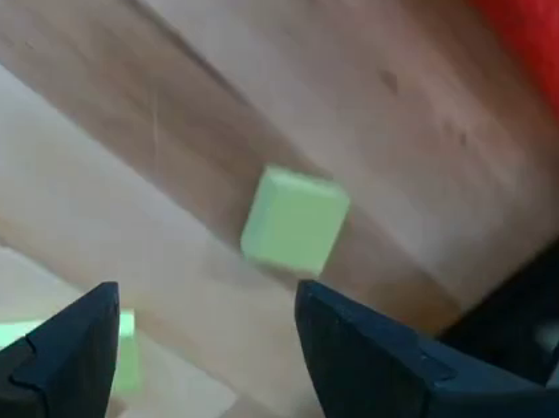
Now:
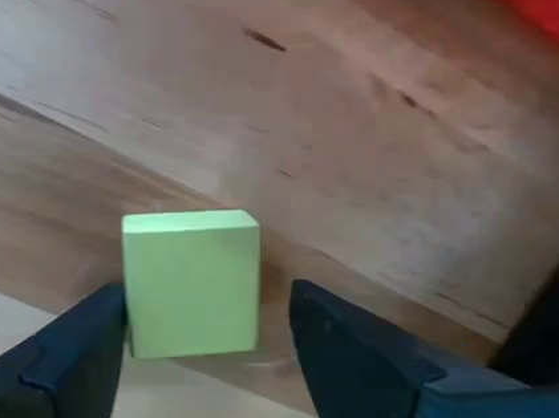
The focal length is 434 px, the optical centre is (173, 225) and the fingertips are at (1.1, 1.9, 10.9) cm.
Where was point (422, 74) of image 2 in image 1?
[479, 125]
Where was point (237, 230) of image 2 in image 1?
[336, 201]
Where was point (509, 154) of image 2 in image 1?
[512, 188]
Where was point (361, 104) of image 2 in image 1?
[435, 136]
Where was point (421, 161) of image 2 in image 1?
[458, 180]
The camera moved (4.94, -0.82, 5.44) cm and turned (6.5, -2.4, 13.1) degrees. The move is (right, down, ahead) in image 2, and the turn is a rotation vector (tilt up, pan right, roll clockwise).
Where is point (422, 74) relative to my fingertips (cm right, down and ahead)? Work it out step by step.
In image 1: (479, 125)
Lens distortion: small
With the camera's turn undone = (479, 125) rotated by (-6.5, 2.4, -13.1) degrees = (472, 105)
Shift in x = 472 - 422 = 50 px
Pixels from centre = 472 - 173 = 299 px
Depth = (focal length · move right - pixels from centre · move ahead) / shift = (434 · 4.94 - 299 · 5.44) / 50 = (2143.96 - 1626.56) / 50 = 517.4 / 50 = 10.3 cm
Right of the camera = (x - centre x) · depth / focal length = (422 - 173) · 10.3 / 434 = 5.9 cm
Down from the camera = (y - centre y) · depth / focal length = (74 - 225) · 10.3 / 434 = -3.6 cm
From the fingertips = (right, down, depth) - fingertips = (5.9, -3.6, 10.3) - (1.1, 1.9, 10.9) = (4.8, -5.5, -0.6) cm
Between the fingers? no
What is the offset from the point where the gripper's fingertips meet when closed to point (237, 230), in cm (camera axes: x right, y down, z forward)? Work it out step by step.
In image 1: (336, 201)
Lens distortion: small
With the camera's turn undone = (336, 201) rotated by (-6.5, 2.4, -13.1) degrees = (352, 211)
Shift in x = 352 - 237 = 115 px
Pixels from centre = 352 - 173 = 179 px
Depth = (focal length · move right - pixels from centre · move ahead) / shift = (434 · 4.94 - 179 · 5.44) / 115 = (2143.96 - 973.76) / 115 = 1170.2 / 115 = 10.2 cm
Right of the camera = (x - centre x) · depth / focal length = (237 - 173) · 10.2 / 434 = 1.5 cm
Down from the camera = (y - centre y) · depth / focal length = (230 - 225) · 10.2 / 434 = 0.1 cm
From the fingertips = (right, down, depth) - fingertips = (1.5, 0.1, 10.2) - (1.1, 1.9, 10.9) = (0.4, -1.8, -0.7) cm
Between the fingers? no
